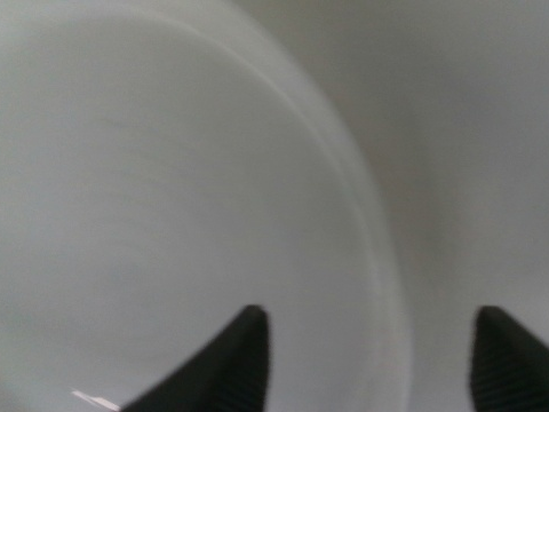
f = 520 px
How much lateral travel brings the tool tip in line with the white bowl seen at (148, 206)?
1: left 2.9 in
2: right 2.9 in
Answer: 1: left 2.9 in
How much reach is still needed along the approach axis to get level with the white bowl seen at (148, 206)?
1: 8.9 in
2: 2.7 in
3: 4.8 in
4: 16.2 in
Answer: 2: 2.7 in
